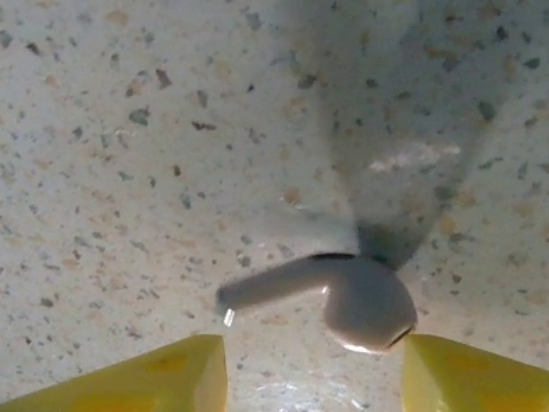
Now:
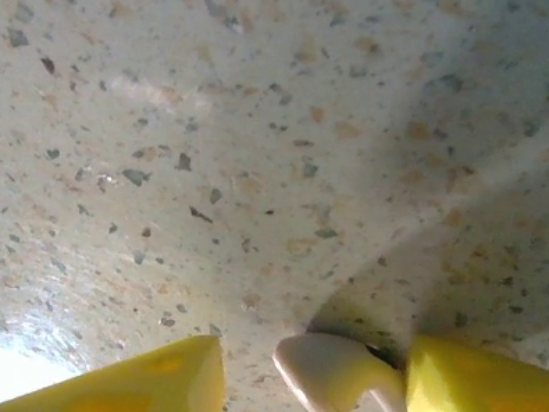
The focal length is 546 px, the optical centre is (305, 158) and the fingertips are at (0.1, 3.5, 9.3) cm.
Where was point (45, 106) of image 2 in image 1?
[50, 89]
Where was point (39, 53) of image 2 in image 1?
[21, 41]
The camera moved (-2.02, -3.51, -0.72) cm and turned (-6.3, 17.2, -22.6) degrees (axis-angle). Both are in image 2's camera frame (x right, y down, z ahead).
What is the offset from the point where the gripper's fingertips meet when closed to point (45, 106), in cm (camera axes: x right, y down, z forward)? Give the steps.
In image 1: (50, 89)
Lens distortion: small
With the camera's turn undone = (50, 89) rotated by (6.3, -17.2, 22.6) degrees = (-123, -148)
Parallax in y = -148 − 106 = -254 px
Pixels from centre = -148 − 158 = -306 px
Depth = (focal length × move down − pixels from centre × move ahead) / parallax = (546 × (-3.51) − (-306) × (-0.72)) / (-254) = (-1916.46 − 220.32) / (-254) = -2136.78 / (-254) = 8.4 cm
Right of the camera = (x − centre x) × depth / focal length = (45 − 305) × 8.4 / 546 = -4.0 cm
Down from the camera = (y − centre y) × depth / focal length = (106 − 158) × 8.4 / 546 = -0.8 cm
Offset = (right, down, depth) − fingertips = (-4.0, -0.8, 8.4) − (0.1, 3.5, 9.3) = (-4.1, -4.3, -0.9) cm
Between the fingers? no
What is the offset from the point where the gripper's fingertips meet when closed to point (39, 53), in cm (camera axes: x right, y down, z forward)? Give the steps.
In image 1: (21, 41)
Lens distortion: small
With the camera's turn undone = (21, 41) rotated by (6.3, -17.2, 22.6) degrees = (-143, -226)
Parallax in y = -226 − 53 = -279 px
Pixels from centre = -226 − 158 = -384 px
Depth = (focal length × move down − pixels from centre × move ahead) / parallax = (546 × (-3.51) − (-384) × (-0.72)) / (-279) = (-1916.46 − 276.48) / (-279) = -2192.94 / (-279) = 7.9 cm
Right of the camera = (x − centre x) × depth / focal length = (39 − 305) × 7.9 / 546 = -3.8 cm
Down from the camera = (y − centre y) × depth / focal length = (53 − 158) × 7.9 / 546 = -1.5 cm
Offset = (right, down, depth) − fingertips = (-3.8, -1.5, 7.9) − (0.1, 3.5, 9.3) = (-3.9, -5.0, -1.4) cm
Between the fingers? no
